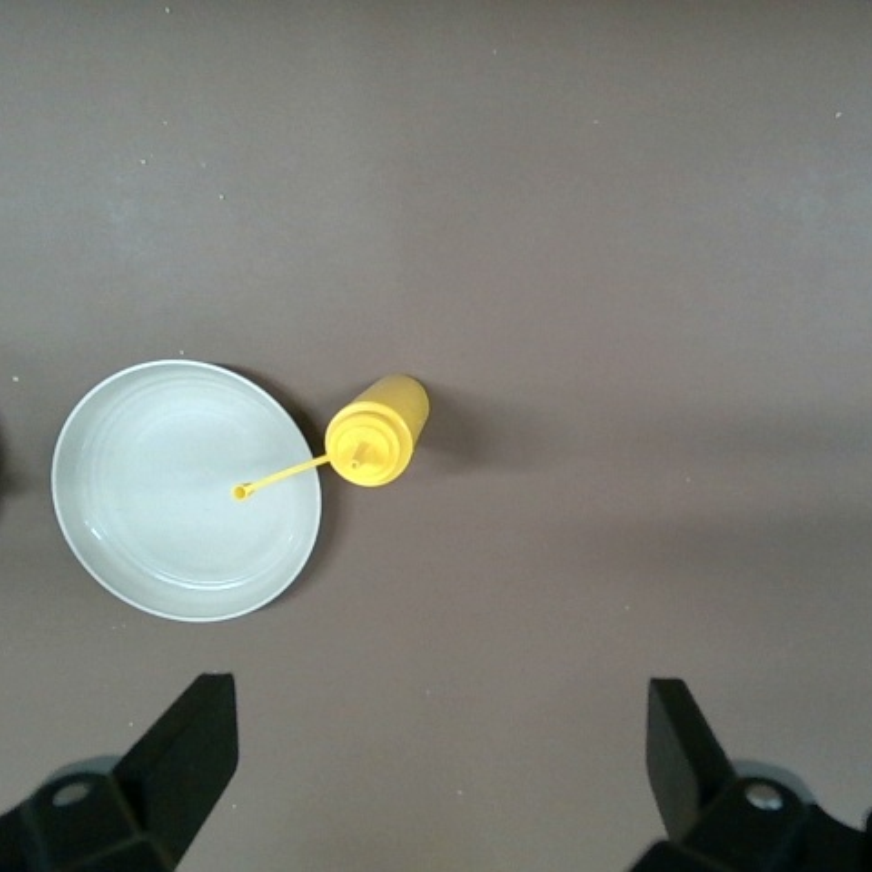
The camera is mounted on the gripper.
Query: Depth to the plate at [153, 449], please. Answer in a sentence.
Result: In this image, the depth of the plate at [153, 449] is roughly 52 cm.
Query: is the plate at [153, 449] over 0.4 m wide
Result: Nope
